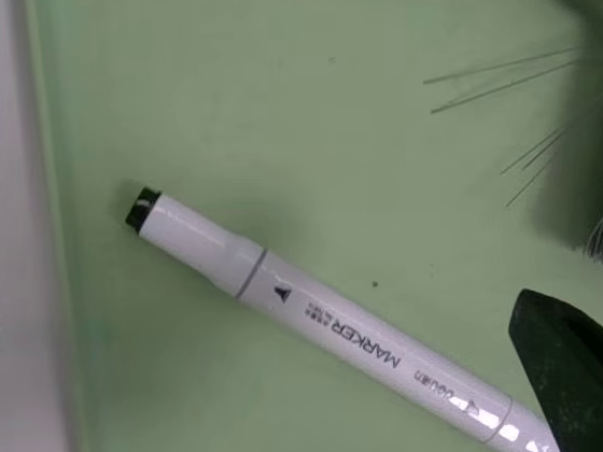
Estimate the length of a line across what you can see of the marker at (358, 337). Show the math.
True size ~ 1.5 cm
Opposite edges: (345, 361), (373, 314)
Size in pixels = sqrt((373 - 345)**2 + (361 - 314)**2) = 55 px
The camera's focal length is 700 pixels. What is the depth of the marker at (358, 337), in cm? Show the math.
Depth = focal length * true size / size in pixels = 700 * 1.5 / 55 = 19.1 cm
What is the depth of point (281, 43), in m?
0.195
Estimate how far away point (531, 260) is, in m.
0.201
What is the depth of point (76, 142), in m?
0.197
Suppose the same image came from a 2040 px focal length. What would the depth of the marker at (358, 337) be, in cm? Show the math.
Depth = focal length * true size / size in pixels = 2040 * 1.5 / 55 = 55.6 cm
